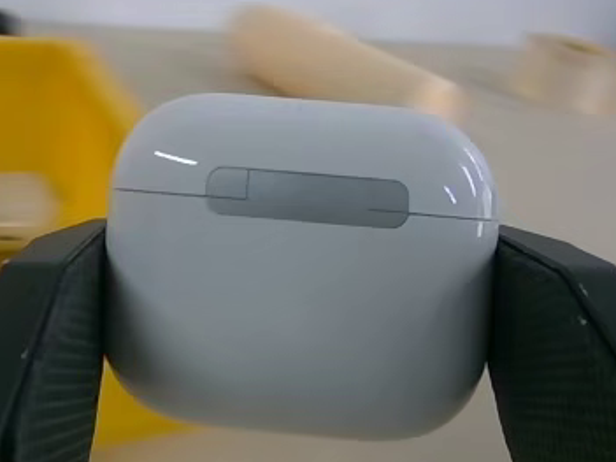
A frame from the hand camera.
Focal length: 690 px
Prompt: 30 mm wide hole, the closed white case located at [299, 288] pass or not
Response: no

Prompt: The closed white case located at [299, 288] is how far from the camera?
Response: 3.4 in

